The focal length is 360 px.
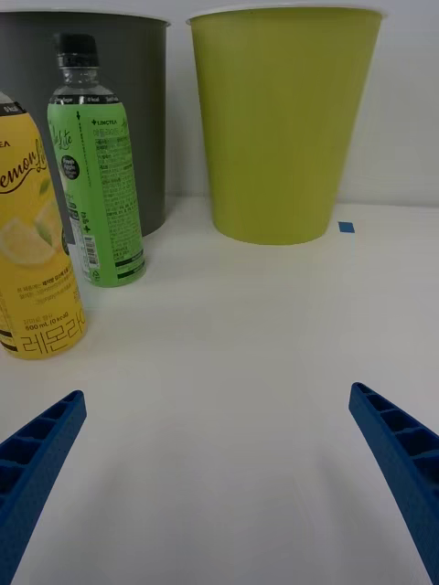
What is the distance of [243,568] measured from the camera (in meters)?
0.155

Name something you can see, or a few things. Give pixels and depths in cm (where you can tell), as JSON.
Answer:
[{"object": "light green bin", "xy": [279, 129], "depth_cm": 36.0}, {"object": "gray bin", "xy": [137, 111], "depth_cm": 37.8}, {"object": "clear green-label bottle", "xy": [96, 184]}, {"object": "squatter yellow-orange bottle", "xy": [37, 266], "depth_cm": 23.3}]

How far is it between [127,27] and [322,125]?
0.682 ft

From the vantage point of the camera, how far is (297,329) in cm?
29.6

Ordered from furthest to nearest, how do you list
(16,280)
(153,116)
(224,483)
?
(153,116) → (16,280) → (224,483)

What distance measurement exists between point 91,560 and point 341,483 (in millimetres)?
125

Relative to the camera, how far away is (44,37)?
1.026 ft

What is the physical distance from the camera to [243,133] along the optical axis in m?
0.370

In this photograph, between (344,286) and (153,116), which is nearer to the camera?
(344,286)

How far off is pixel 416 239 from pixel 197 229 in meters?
0.278

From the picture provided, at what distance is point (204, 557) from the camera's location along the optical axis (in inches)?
6.23

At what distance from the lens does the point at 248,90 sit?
345 mm

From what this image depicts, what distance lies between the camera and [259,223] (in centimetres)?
42.3

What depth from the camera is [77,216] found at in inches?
12.40

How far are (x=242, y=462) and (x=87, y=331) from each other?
0.551 ft

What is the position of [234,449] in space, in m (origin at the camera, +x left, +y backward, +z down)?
(-0.009, -0.203, 0.089)

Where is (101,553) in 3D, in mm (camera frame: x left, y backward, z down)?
(52, -160, 117)

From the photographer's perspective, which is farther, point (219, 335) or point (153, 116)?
point (153, 116)
